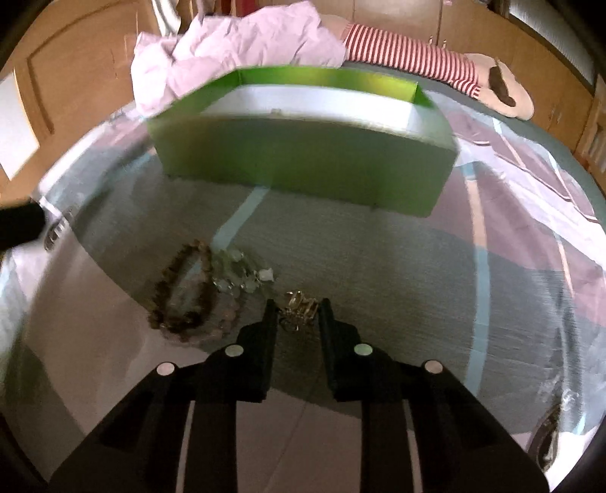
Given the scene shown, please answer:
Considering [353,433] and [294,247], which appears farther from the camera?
[294,247]

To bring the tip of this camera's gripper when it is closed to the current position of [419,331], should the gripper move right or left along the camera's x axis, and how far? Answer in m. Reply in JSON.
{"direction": "right", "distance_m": 0.075}

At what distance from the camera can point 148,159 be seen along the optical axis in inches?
9.94

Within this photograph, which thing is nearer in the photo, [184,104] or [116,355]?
[116,355]

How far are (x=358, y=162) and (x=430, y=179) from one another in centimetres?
5.6

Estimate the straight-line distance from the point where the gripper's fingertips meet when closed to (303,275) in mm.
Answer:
30

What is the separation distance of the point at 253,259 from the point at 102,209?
8.30 inches

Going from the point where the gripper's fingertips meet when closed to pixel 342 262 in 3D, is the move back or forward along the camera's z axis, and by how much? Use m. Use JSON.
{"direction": "forward", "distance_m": 0.029}

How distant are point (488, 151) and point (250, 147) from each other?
14.45 inches

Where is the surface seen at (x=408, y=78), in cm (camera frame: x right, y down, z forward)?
(32.9, -50.9, 51.4)

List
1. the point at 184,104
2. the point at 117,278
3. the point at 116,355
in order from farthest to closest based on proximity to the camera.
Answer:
the point at 184,104 > the point at 117,278 > the point at 116,355

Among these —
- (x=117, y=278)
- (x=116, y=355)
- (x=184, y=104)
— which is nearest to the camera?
(x=116, y=355)

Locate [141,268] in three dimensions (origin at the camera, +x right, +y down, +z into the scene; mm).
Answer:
(-128, 18, 157)

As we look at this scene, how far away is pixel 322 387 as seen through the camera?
0.111 m

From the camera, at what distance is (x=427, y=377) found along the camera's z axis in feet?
0.203

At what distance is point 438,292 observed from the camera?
14.1 cm

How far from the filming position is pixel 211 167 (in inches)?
7.80

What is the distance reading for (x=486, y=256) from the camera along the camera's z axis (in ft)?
0.511

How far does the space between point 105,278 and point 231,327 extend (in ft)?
0.429

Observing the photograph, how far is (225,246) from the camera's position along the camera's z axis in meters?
0.168

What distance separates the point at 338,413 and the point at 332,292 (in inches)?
2.98

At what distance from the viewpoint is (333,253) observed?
163mm

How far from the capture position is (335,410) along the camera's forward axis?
4.05 inches

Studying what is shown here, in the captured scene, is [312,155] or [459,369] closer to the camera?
[459,369]

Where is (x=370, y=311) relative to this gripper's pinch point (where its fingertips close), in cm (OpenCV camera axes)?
(4.3, 0.4, 0.8)

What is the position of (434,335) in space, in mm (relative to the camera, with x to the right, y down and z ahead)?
(87, 57, 124)

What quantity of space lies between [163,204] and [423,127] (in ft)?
0.937
